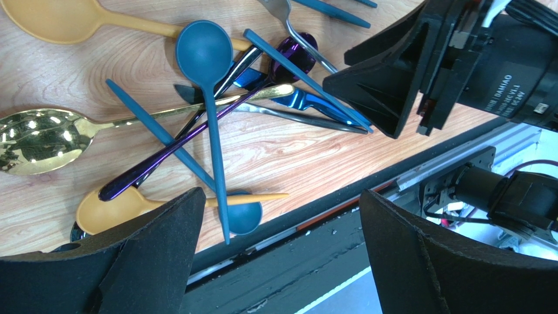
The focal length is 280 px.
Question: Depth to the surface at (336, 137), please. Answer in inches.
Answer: Estimated at 12.4 in.

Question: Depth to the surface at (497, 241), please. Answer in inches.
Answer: Estimated at 27.1 in.

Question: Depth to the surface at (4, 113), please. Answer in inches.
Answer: Estimated at 6.7 in.

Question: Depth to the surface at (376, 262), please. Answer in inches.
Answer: Estimated at 4.7 in.

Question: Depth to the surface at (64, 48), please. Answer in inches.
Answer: Estimated at 6.9 in.

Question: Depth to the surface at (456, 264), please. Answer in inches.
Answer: Estimated at 2.6 in.

